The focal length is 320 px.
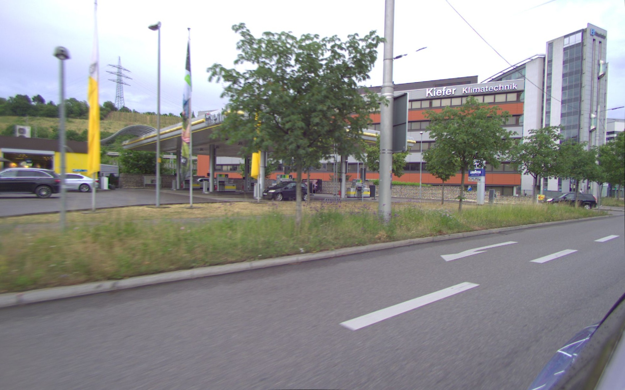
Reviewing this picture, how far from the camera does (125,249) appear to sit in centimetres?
599

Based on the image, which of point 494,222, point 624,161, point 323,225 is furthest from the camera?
point 624,161

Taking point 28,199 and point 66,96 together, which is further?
point 28,199

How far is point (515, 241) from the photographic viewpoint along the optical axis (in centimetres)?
1054

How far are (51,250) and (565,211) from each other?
1018 inches

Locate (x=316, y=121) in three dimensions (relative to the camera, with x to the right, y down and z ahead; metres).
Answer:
(0.19, -1.54, 7.43)

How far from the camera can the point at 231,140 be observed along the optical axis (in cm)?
846

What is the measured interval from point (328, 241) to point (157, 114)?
11177 mm

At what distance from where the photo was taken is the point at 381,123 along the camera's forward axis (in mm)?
11706

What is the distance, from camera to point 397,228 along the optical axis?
36.4 feet

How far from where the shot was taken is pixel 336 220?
34.4ft

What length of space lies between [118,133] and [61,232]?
108 feet

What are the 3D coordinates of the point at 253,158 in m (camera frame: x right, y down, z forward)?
(-3.05, -1.75, 18.03)

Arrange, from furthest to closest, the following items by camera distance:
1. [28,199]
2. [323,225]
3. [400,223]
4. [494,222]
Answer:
[28,199]
[494,222]
[400,223]
[323,225]

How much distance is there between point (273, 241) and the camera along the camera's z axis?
7.55m

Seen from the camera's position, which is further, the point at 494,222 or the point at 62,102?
the point at 494,222

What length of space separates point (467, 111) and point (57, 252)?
1579cm

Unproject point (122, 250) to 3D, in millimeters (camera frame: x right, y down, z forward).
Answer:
(-3450, 1051, 5998)

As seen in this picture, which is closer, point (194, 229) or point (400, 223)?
point (194, 229)

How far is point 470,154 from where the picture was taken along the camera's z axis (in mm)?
16369

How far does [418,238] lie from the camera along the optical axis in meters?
10.1

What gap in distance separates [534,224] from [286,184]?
15.4 m

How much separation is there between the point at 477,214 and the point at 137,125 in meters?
31.3
